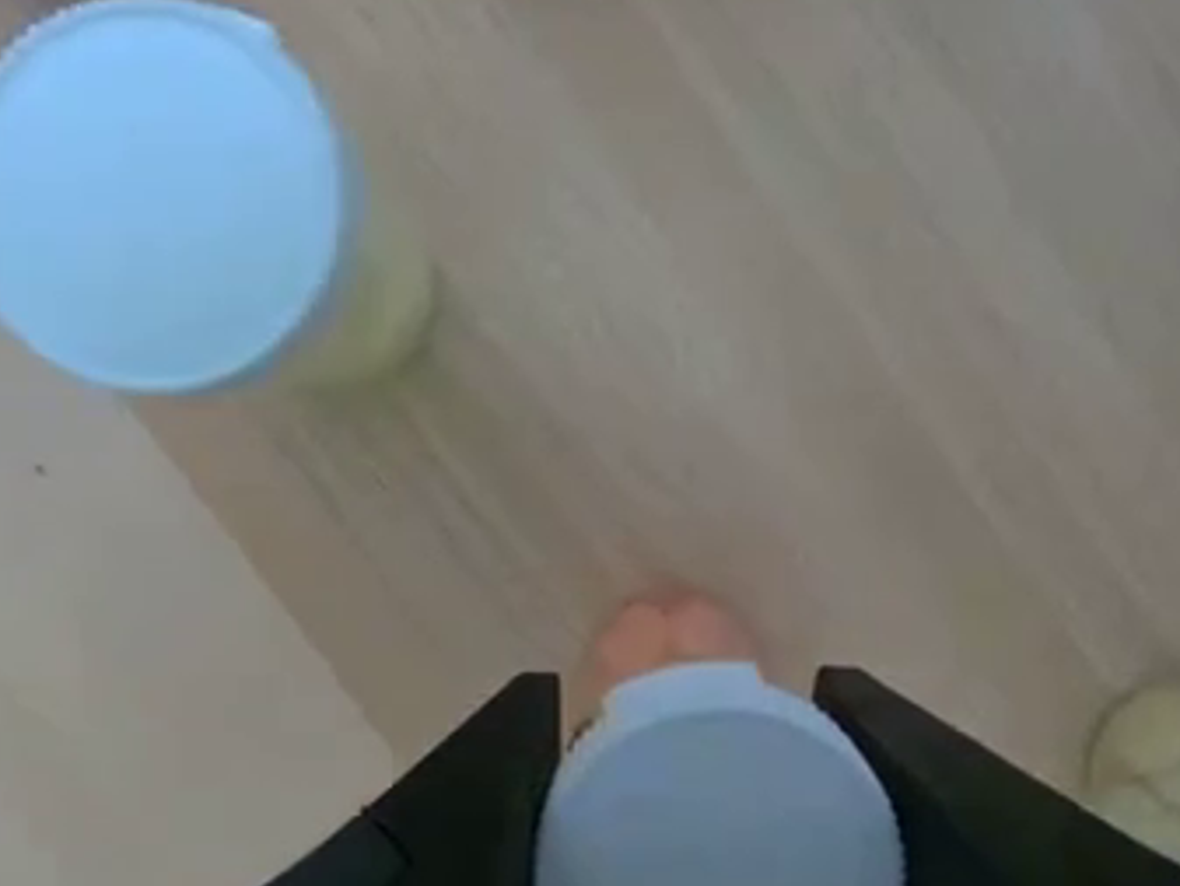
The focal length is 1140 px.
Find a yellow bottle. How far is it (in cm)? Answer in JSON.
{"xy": [159, 190], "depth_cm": 7.6}
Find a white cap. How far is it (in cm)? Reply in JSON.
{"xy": [719, 856], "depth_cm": 8.0}
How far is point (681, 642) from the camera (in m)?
0.140
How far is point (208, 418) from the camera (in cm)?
18.5
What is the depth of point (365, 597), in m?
0.187
